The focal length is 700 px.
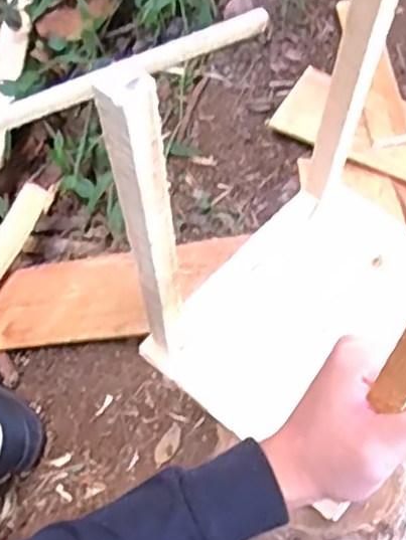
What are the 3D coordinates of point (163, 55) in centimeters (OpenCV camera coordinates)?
(-4.9, -28.4, 97.3)

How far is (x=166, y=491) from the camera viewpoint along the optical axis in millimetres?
367

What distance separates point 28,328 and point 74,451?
0.176m

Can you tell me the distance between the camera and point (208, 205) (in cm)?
87.0

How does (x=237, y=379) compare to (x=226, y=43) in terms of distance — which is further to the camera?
(x=226, y=43)

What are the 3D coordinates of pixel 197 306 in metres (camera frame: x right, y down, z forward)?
(-0.003, 0.033, 0.613)

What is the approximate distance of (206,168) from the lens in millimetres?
889

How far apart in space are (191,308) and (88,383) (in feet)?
0.797

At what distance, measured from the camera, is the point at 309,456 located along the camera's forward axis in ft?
1.165

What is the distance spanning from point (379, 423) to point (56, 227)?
28.86 inches

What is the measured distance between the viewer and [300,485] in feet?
1.178

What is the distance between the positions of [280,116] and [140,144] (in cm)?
54.5

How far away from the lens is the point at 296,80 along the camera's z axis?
902 millimetres

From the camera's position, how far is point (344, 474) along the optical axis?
0.340 metres

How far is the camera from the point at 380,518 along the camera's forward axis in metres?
0.526

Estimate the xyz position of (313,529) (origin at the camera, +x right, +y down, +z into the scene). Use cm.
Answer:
(8.7, 20.5, 52.9)

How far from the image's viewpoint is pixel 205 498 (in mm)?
358

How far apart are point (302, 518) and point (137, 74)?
36.9 centimetres

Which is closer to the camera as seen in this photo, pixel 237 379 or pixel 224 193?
pixel 237 379
